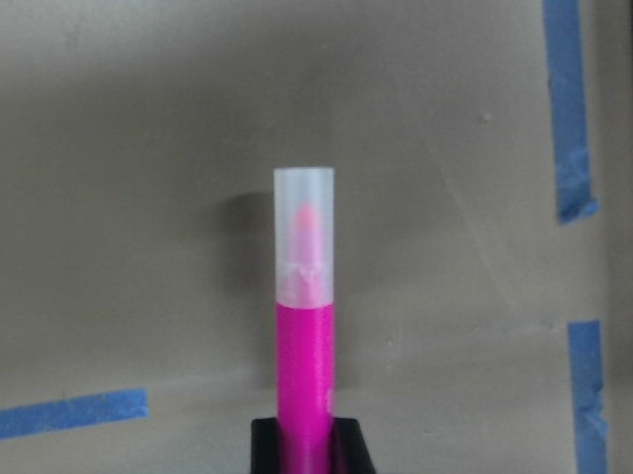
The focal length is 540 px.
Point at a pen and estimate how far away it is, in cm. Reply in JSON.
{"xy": [304, 197], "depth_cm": 14.4}
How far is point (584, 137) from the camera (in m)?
0.153
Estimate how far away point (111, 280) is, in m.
0.163
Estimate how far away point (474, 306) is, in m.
0.162
